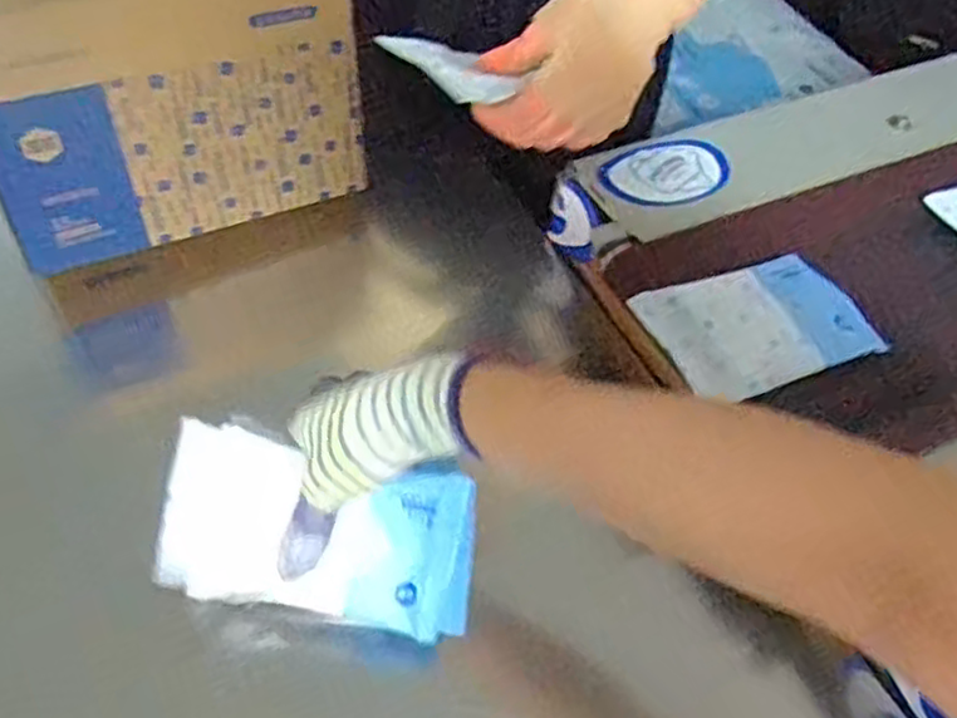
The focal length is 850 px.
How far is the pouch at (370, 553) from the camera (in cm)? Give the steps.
Endpoints: (163, 503), (473, 559)
Actual size ≈ 16.9 cm
Apparent size = √((473 - 163)² + (559 - 503)²) = 315 px
Depth = focal length × actual size / apparent size = 850 × 16.9 / 315 = 45.6 cm
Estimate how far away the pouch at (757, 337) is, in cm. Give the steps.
Endpoints: (627, 300), (887, 349)
Actual size ≈ 15.6 cm
Apparent size = √((887 - 627)² + (349 - 300)²) = 265 px
Depth = focal length × actual size / apparent size = 850 × 15.6 / 265 = 50.0 cm
